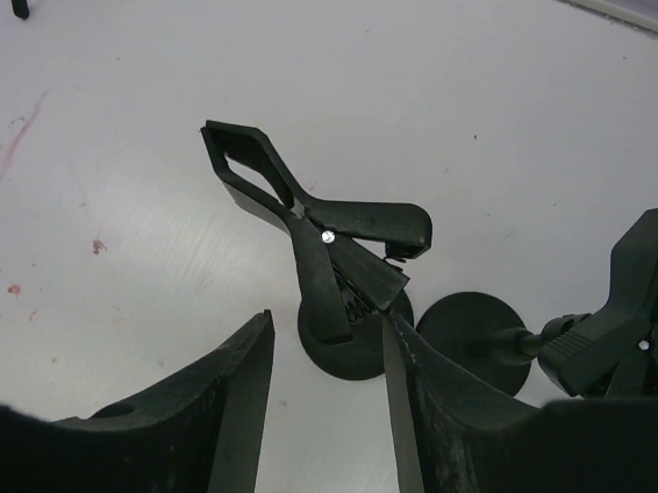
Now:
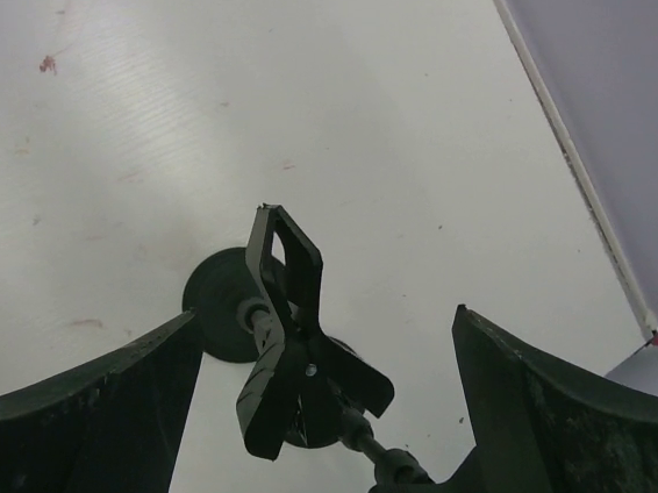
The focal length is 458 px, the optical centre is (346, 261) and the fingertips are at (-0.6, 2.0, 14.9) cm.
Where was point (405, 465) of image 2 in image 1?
[567, 321]
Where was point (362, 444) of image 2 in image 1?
[526, 348]
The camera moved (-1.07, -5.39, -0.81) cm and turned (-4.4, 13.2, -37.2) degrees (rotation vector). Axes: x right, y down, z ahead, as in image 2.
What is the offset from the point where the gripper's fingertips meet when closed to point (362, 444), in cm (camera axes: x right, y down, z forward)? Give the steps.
Same point in image 1: (526, 348)
Lens distortion: small
With the camera's turn undone = (526, 348) rotated by (4.4, -13.2, 37.2) degrees = (346, 364)
Shift in y = 364 - 444 = -80 px
Pixels from centre = 364 - 261 = 103 px
Depth = (focal length × move down - pixels from centre × move ahead) / shift = (458 × (-5.39) - 103 × (-0.81)) / (-80) = (-2468.62 - (-83.43)) / (-80) = -2385.19 / (-80) = 29.8 cm
Right of the camera = (x - centre x) × depth / focal length = (362 - 346) × 29.8 / 458 = 1.0 cm
Down from the camera = (y - centre y) × depth / focal length = (444 - 261) × 29.8 / 458 = 11.9 cm
From the fingertips = (right, down, depth) - fingertips = (1.0, 11.9, 29.8) - (-0.6, 2.0, 14.9) = (1.6, 9.9, 14.9) cm
Is that point where the fingertips would close? no
